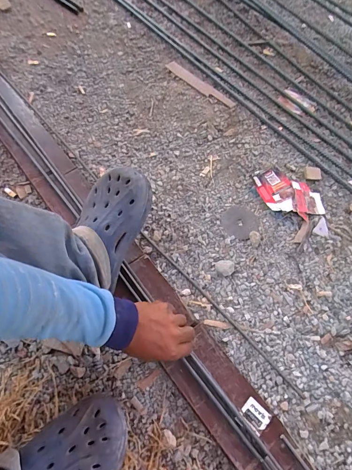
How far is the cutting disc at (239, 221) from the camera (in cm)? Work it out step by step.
Opposite edges: (221, 223), (258, 223)
Actual span ≈ 7.6 cm
Span in the image = 258 − 221 = 37 px
Focal length ≈ 320 px
Depth = focal length × actual span / span in the image = 320 × 7.6 / 37 = 65.7 cm
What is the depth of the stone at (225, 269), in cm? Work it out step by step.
Opposite edges: (215, 268), (234, 268)
Actual span ≈ 3.7 cm
Span in the image = 234 − 215 = 19 px
Depth = focal length × actual span / span in the image = 320 × 3.7 / 19 = 62.3 cm
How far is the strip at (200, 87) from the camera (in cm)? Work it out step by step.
Opposite edges: (167, 64), (233, 107)
Actual span ≈ 20.6 cm
Span in the image = √((233 − 167)² + (107 − 64)²) = 79 px
Depth = focal length × actual span / span in the image = 320 × 20.6 / 79 = 83.4 cm
